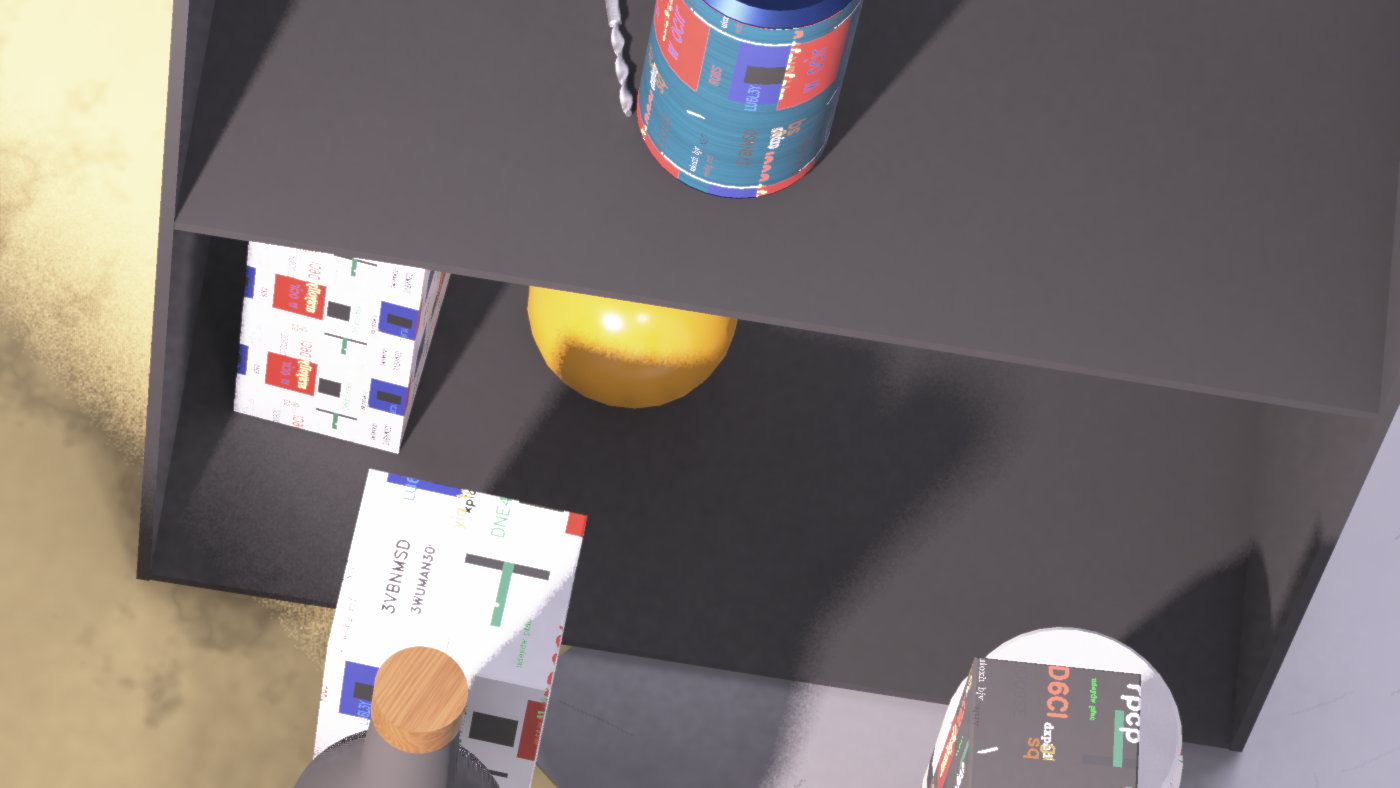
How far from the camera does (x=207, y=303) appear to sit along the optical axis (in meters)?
2.396

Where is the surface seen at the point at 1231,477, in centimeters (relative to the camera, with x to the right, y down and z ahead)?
(20.3, 3.2, 240.9)

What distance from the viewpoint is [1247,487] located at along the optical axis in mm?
2408

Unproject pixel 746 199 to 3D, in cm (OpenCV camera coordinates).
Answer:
(1.6, -6.5, 212.7)

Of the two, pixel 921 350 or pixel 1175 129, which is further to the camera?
pixel 921 350

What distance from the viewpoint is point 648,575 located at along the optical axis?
7.756ft

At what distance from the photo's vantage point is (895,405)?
240.8cm

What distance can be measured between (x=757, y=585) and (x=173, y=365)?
9.78 inches

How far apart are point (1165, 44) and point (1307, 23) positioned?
0.051 m

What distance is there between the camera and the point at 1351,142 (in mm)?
2162

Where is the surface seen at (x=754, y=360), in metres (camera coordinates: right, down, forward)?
(0.021, -0.013, 2.410)

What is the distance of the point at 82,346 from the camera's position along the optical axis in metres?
2.391

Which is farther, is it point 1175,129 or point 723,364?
point 723,364

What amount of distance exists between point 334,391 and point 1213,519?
339 mm

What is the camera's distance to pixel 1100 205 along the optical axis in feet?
7.023

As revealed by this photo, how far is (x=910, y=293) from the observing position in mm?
2117

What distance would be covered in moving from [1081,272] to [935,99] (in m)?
0.080

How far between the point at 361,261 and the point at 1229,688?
0.375m

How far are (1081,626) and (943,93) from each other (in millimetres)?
297

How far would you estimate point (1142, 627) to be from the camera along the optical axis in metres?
2.376
